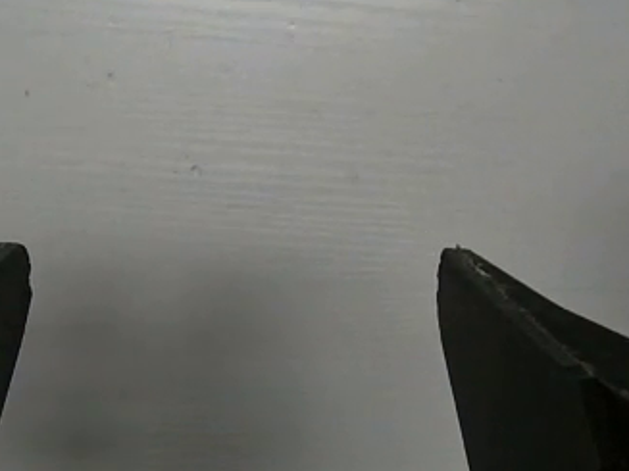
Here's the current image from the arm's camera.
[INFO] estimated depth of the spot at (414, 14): 25.7 centimetres
